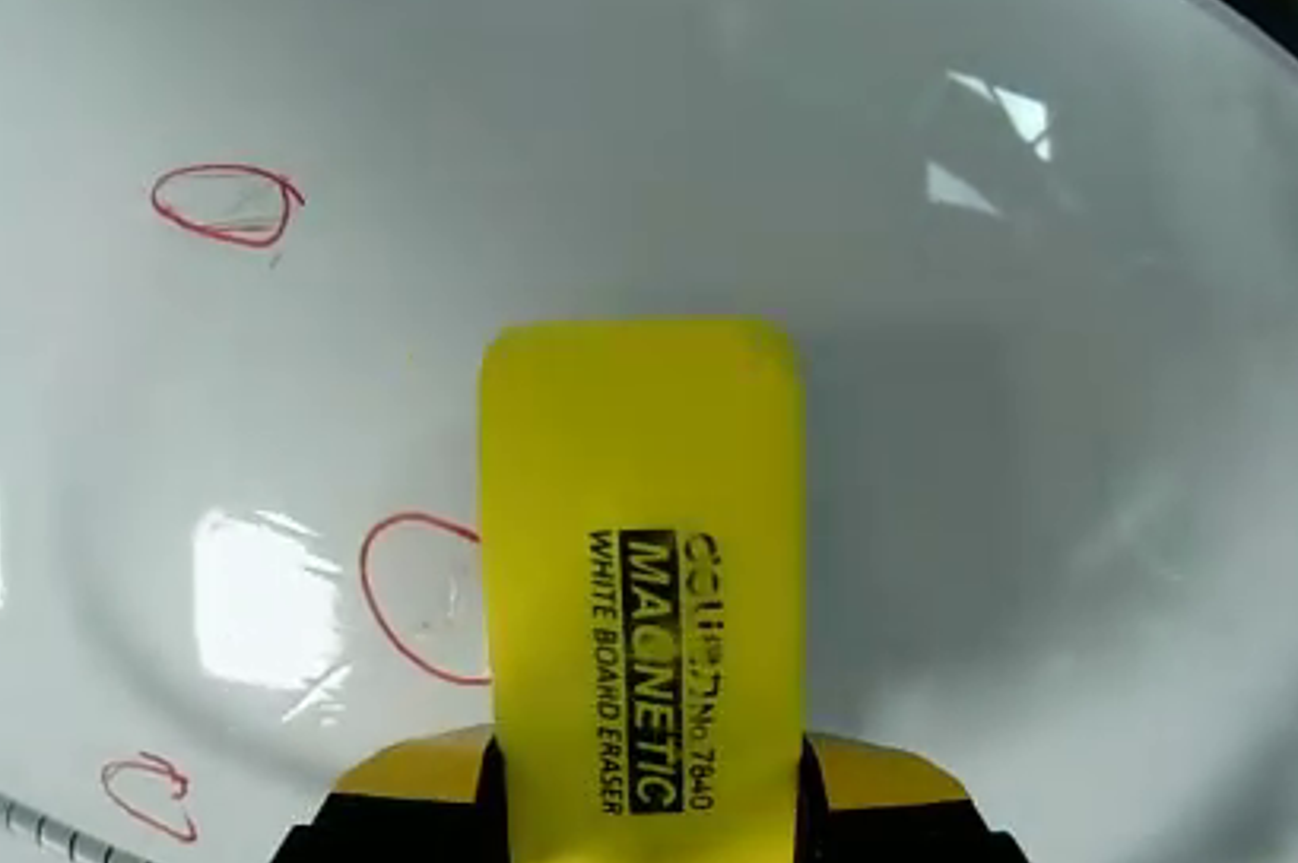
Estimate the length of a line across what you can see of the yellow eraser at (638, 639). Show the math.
Actual span: about 4.3 cm
Edges: (490, 639), (801, 639)
Apparent span = 801 - 490 = 311 px
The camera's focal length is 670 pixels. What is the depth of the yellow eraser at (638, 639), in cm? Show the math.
Distance = focal length * actual span / apparent span = 670 * 4.3 / 311 = 9.3 cm
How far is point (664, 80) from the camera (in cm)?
13.8
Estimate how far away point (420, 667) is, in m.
0.136
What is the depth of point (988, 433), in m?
0.144
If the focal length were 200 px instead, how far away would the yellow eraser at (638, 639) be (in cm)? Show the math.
Distance = focal length * actual span / apparent span = 200 * 4.3 / 311 = 2.8 cm
